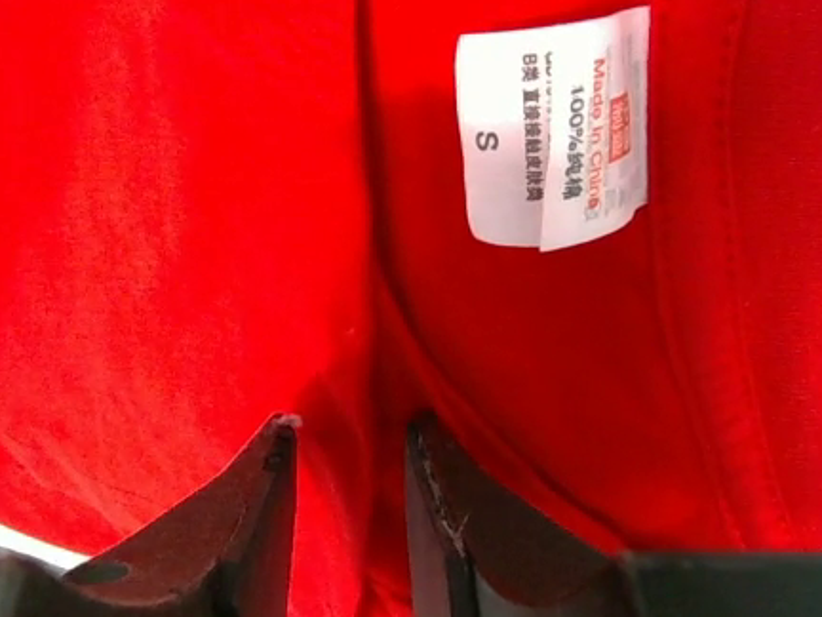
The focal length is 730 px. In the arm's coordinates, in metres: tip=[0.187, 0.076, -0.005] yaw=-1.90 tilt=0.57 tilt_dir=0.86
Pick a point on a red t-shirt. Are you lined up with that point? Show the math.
Red t-shirt: pixel (99, 183)
Spot straight below the gripper: (339, 428)
Offset right in the picture ≈ -0.050 m
Offset up in the picture ≈ 0.044 m
Picture right, in the arm's axes = (cos(yaw), sin(yaw)) = (cos(-1.90), sin(-1.90)) = (-0.323, -0.946)
Picture up, in the arm's axes = (-sin(yaw), cos(yaw)) = (0.946, -0.323)
Move = offset right × picture right + offset up × picture up = -0.050 × (-0.323, -0.946) + 0.044 × (0.946, -0.323) = (0.058, 0.033) m
New position = tip + move = (0.187, 0.076) + (0.058, 0.033) = (0.245, 0.109) m
Distance to move = √(0.058² + 0.033²) = 0.067 m
Lined up (within 0.02 m)? 0.067 ≥ 0.02, so no
